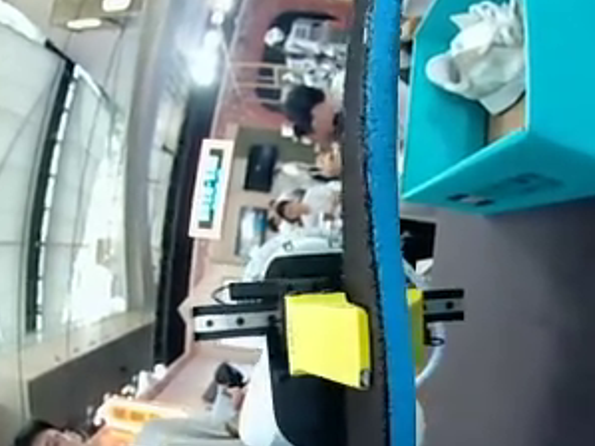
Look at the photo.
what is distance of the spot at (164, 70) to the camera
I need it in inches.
Roughly 251.6 inches
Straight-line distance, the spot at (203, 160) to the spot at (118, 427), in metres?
Roughly 4.533 metres
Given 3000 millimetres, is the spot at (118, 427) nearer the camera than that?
No
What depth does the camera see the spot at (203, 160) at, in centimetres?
Roughly 721.6 centimetres
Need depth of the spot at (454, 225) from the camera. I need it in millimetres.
Roughly 742 millimetres
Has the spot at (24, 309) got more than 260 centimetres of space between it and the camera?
Yes
